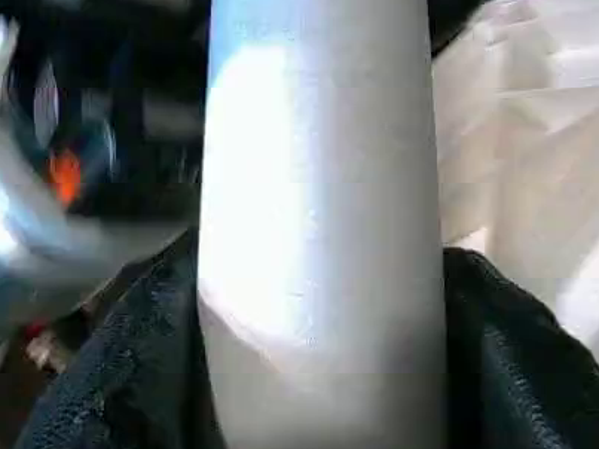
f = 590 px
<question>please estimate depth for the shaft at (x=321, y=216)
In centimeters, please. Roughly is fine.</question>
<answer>About 8 cm.</answer>
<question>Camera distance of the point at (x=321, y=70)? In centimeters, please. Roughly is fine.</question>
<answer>9 cm from the camera.</answer>
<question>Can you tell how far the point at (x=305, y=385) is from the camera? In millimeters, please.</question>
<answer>75 mm or so.</answer>
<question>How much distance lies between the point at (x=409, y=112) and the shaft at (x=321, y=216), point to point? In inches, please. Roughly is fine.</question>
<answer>Around 1 in.</answer>
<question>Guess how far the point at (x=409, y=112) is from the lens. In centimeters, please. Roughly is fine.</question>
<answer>The depth is 9 cm.</answer>
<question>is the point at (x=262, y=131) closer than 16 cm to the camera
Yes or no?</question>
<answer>yes</answer>
